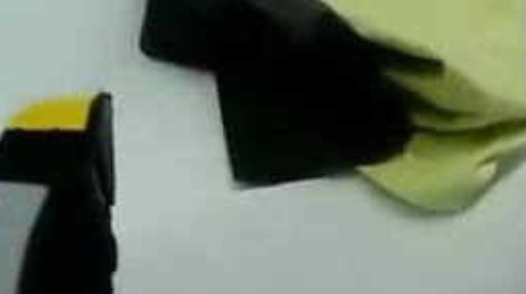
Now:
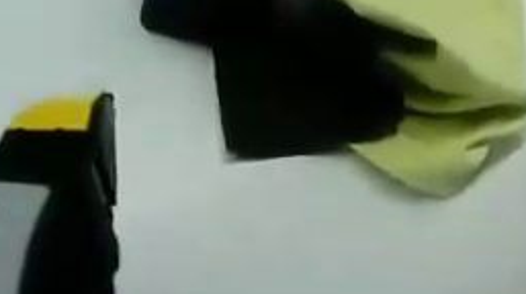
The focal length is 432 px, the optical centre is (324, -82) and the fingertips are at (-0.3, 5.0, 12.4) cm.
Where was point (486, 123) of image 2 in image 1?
[494, 139]
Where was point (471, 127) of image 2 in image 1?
[480, 144]
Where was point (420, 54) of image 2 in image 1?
[426, 73]
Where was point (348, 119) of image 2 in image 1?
[354, 138]
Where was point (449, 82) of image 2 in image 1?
[456, 100]
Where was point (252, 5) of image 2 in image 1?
[253, 30]
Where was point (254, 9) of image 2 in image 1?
[255, 34]
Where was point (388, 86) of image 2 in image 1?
[394, 102]
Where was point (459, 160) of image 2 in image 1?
[468, 177]
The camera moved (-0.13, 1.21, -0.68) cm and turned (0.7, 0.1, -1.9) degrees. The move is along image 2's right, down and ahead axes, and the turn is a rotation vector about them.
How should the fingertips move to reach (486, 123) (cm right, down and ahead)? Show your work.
In image 1: (494, 139)
Lens distortion: too large to triangulate
Depth: about 19.9 cm
Right of the camera: about 8.6 cm
Down from the camera: about 10.9 cm
Offset = (right, down, depth) - fingertips = (8.6, 10.9, 19.9) - (-0.3, 5.0, 12.4) = (8.9, 5.9, 7.5) cm
Would the fingertips close on that exact spot? no
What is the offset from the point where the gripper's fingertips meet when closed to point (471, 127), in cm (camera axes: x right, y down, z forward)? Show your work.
In image 1: (480, 144)
Lens distortion: too large to triangulate
Depth: about 19.6 cm
Right of the camera: about 7.7 cm
Down from the camera: about 10.9 cm
Offset = (right, down, depth) - fingertips = (7.7, 10.9, 19.6) - (-0.3, 5.0, 12.4) = (8.0, 5.9, 7.2) cm
Would the fingertips close on that exact spot? no
